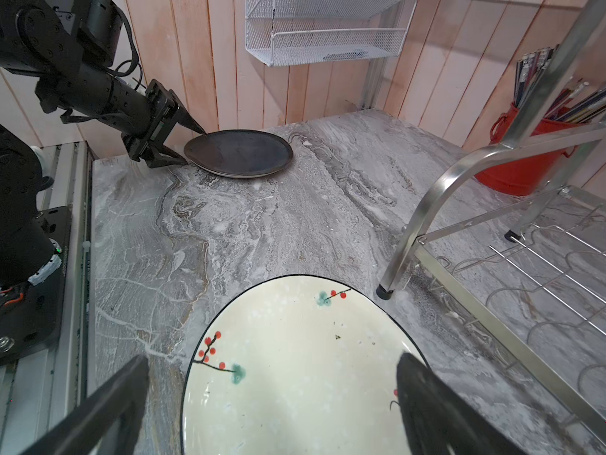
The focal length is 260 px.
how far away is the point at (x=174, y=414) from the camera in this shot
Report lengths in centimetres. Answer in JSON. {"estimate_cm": 18.9}
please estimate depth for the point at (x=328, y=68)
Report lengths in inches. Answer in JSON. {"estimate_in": 26.1}
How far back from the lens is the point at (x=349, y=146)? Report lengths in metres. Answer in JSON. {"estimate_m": 0.551}
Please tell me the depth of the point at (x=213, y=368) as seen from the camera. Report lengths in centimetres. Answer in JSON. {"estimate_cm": 20.4}
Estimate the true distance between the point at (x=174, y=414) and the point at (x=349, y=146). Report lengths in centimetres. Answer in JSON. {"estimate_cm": 50.7}
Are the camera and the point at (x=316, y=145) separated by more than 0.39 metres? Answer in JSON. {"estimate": true}
